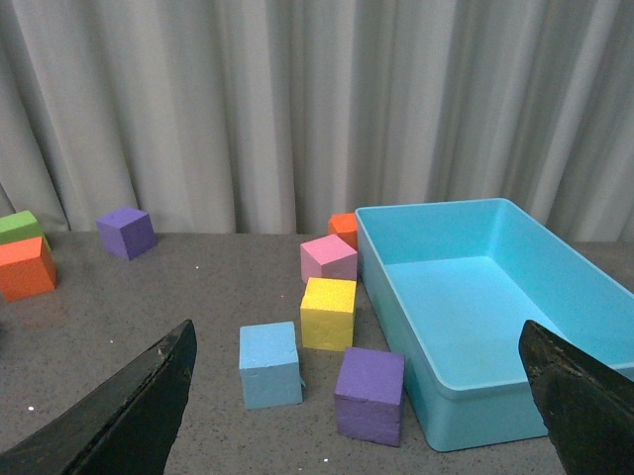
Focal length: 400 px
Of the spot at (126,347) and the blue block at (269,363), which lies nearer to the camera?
the blue block at (269,363)
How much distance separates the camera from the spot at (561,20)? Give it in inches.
around 22.5 in
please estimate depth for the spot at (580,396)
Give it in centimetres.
around 7.9 cm
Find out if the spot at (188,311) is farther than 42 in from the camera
no
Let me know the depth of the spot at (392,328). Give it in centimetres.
around 44.0 cm
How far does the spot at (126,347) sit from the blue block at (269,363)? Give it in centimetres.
around 21.4 cm
